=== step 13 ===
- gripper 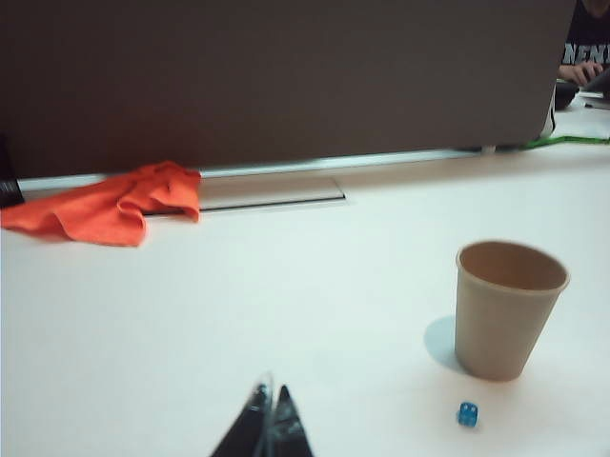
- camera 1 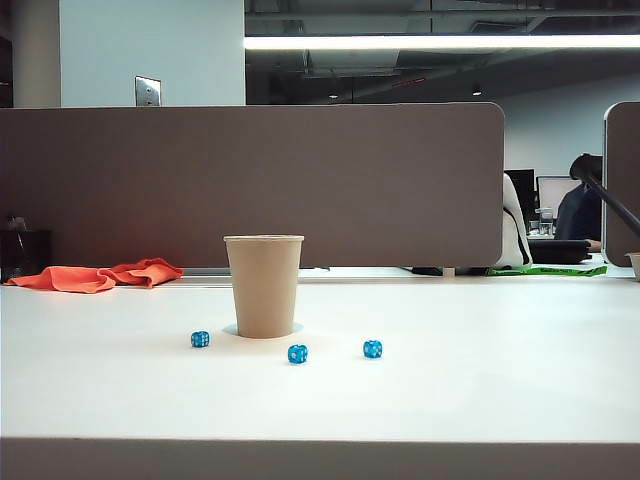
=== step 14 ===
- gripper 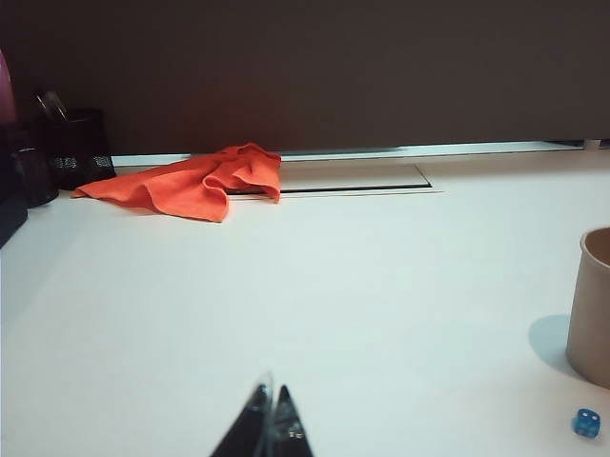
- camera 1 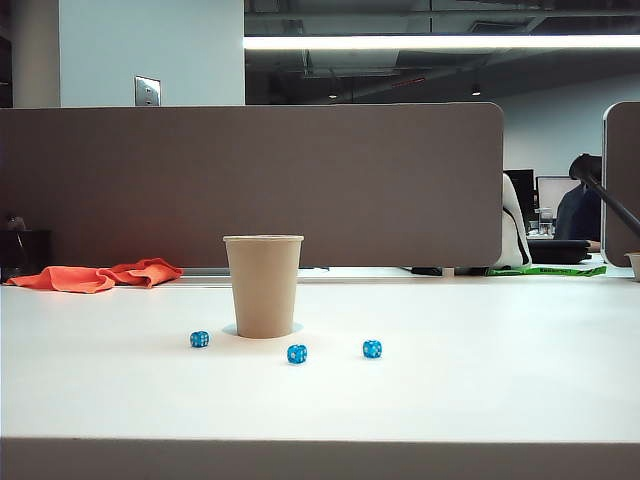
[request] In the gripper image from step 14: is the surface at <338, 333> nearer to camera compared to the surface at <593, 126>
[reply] yes
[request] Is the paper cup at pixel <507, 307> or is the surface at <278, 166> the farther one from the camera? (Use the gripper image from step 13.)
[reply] the surface at <278, 166>
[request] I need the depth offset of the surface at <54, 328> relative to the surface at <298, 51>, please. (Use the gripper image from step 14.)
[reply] -27.2 cm
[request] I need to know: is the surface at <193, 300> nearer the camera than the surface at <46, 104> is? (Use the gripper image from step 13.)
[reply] yes
